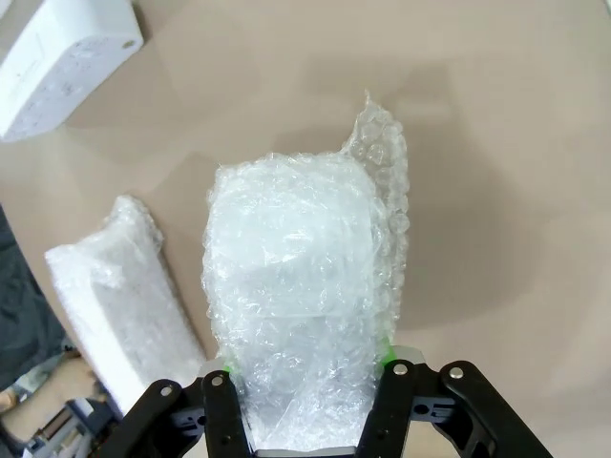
Operator: Estimate the real-world distance between the spot at pixel (249,108) and the spot at pixel (232,402).
Robot: Best guess: 0.168 metres.
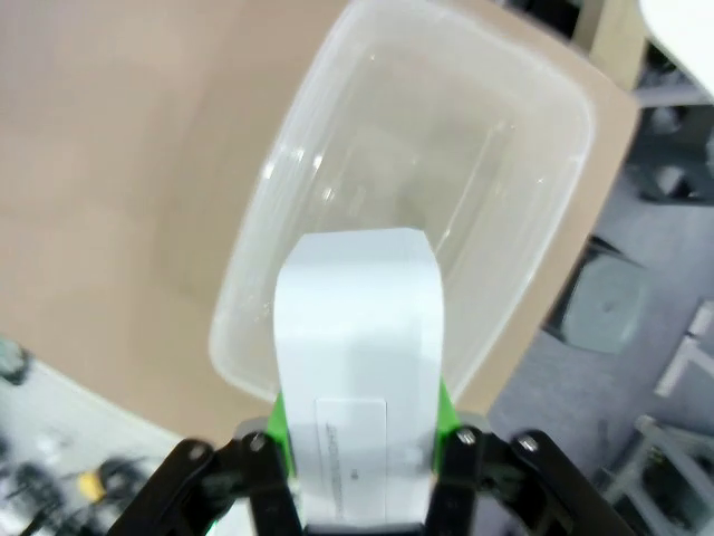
Operator: Estimate the real-world distance between the spot at pixel (514,94) and the spot at pixel (252,375).
Robot: Best guess: 0.321 metres.
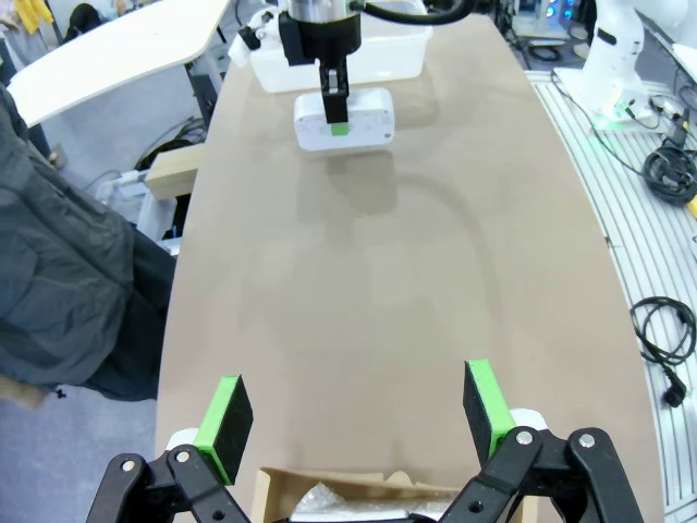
Operator: Estimate the real-world distance between the spot at pixel (181,128) and the spot at pixel (84,53).
Robot: Best guess: 1.103 metres.
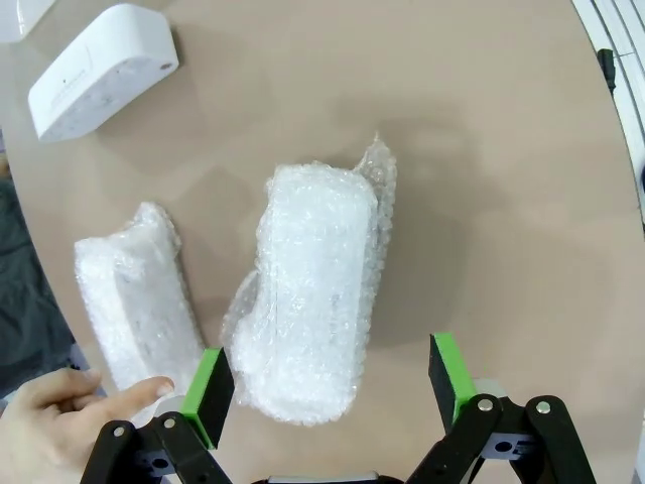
Operator: Estimate the real-world distance between the spot at pixel (459,57) and the spot at pixel (596,20).
Robot: Best guess: 0.244 metres.
